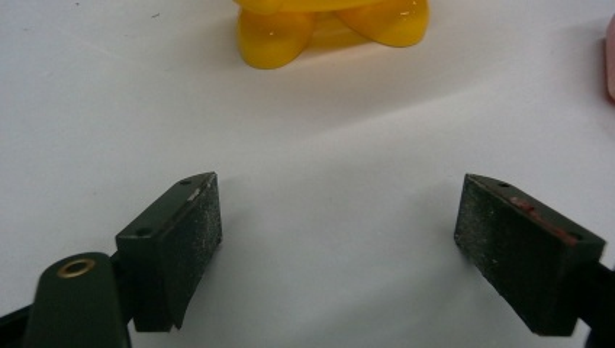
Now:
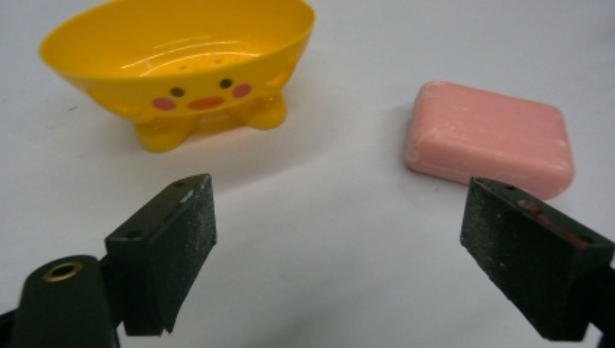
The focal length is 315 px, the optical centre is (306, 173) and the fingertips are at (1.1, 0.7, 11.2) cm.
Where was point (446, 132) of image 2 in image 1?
out of view
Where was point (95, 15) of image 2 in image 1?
out of view
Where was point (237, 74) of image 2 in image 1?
out of view
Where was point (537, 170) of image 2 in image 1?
out of view
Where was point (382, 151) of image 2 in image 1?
[564, 80]
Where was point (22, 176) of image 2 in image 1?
[104, 90]
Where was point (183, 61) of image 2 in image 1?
out of view
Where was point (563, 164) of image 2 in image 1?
out of view
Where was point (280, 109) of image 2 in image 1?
[421, 21]
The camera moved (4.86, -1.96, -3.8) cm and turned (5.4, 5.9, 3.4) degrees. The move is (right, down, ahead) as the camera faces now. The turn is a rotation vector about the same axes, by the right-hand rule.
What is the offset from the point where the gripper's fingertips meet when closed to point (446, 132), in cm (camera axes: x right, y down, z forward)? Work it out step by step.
Match in image 1: out of view, so can't triangulate
Depth by eye ~ 15.3 cm
Right of the camera = (x - centre x) * depth / focal length = (446 - 306) * 15.3 / 315 = 6.8 cm
Down from the camera = (y - centre y) * depth / focal length = (132 - 173) * 15.3 / 315 = -2.0 cm
From the fingertips = (right, down, depth) - fingertips = (6.8, -2.0, 15.3) - (1.1, 0.7, 11.2) = (5.7, -2.7, 4.1) cm
If I closed now, would that point be between the fingertips? no
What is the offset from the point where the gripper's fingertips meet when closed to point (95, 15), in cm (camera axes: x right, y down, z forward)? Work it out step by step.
Match in image 1: out of view, so can't triangulate
Depth by eye ~ 15.6 cm
Right of the camera ~ -10.6 cm
Down from the camera ~ -7.9 cm
From the fingertips = (right, down, depth) - fingertips = (-10.6, -7.9, 15.6) - (1.1, 0.7, 11.2) = (-11.7, -8.6, 4.4) cm
If I closed now, would that point be between the fingertips? no
